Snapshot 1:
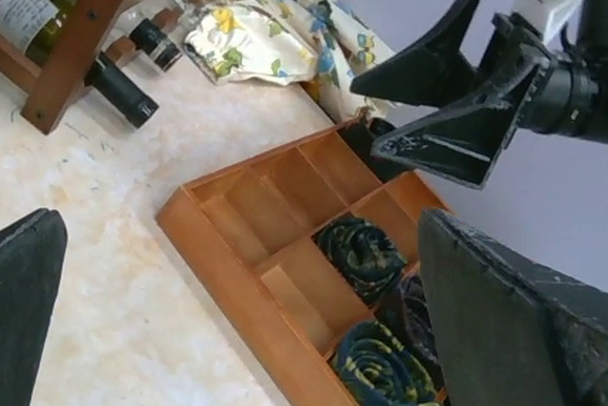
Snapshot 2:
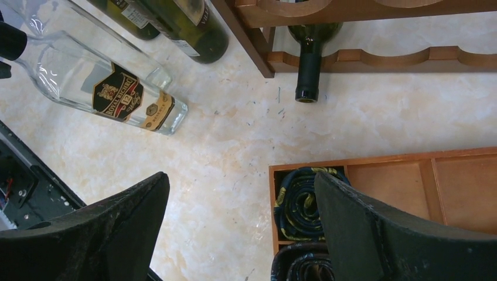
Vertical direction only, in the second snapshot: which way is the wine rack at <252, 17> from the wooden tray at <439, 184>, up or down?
up
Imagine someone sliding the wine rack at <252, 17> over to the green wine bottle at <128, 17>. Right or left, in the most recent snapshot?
left
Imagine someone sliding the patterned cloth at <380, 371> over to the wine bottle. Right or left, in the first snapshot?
left
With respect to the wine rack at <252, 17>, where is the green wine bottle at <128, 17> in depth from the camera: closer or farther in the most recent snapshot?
farther
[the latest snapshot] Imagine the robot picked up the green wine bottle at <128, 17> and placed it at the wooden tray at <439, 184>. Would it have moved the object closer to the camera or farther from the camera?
closer
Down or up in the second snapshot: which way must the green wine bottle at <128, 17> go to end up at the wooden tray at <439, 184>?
down
